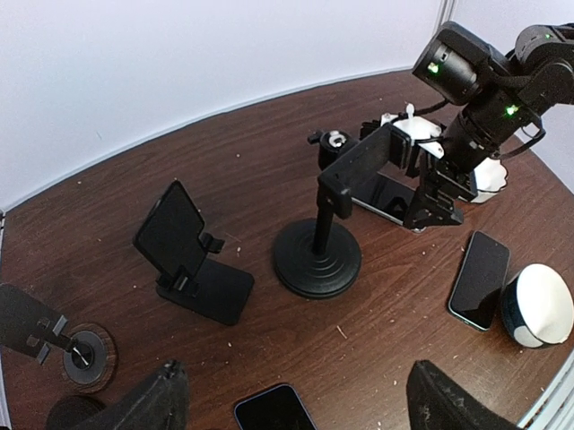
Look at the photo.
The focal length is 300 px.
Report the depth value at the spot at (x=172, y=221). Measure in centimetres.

roughly 24.4 centimetres

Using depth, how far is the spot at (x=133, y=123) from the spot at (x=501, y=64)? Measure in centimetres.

roughly 58.4 centimetres

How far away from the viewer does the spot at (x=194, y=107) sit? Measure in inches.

roughly 21.7 inches

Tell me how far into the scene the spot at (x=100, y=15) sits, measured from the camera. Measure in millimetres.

roughly 325 millimetres

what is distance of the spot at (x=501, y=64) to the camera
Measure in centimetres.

roughly 20.2 centimetres

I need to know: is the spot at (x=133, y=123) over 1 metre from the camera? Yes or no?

no

